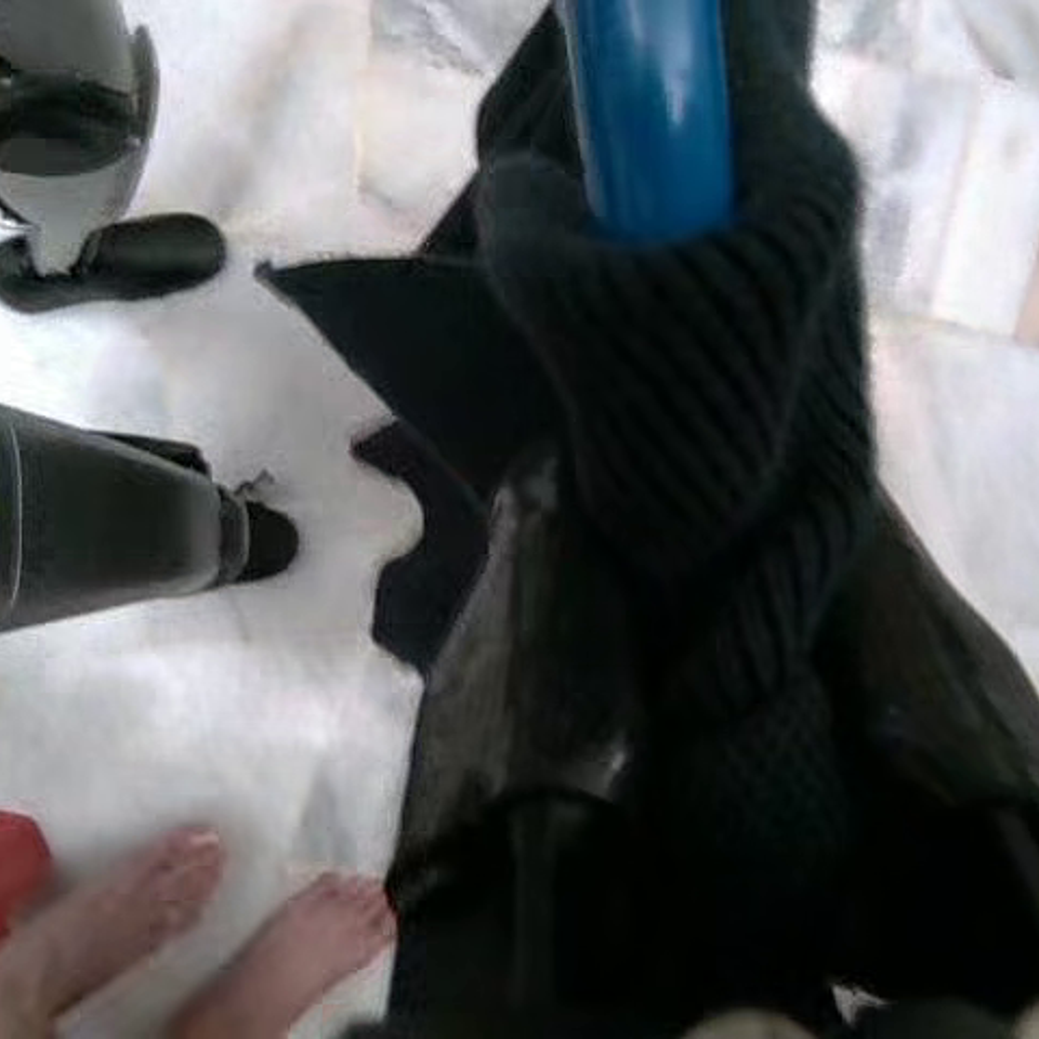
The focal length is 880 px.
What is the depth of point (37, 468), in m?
0.284
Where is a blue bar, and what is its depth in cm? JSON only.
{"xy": [646, 111], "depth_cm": 6.0}
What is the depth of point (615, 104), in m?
0.061
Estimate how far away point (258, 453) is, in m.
0.777
